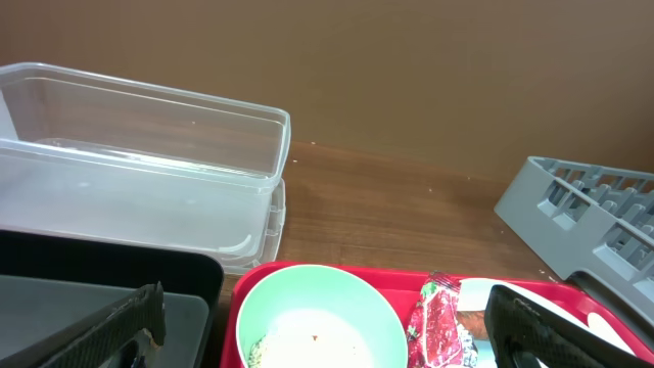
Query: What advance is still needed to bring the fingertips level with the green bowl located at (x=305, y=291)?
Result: 142 mm
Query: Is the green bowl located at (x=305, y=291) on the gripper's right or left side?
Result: Left
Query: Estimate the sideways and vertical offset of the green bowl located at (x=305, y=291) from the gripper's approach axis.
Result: Left: 19 mm, down: 132 mm
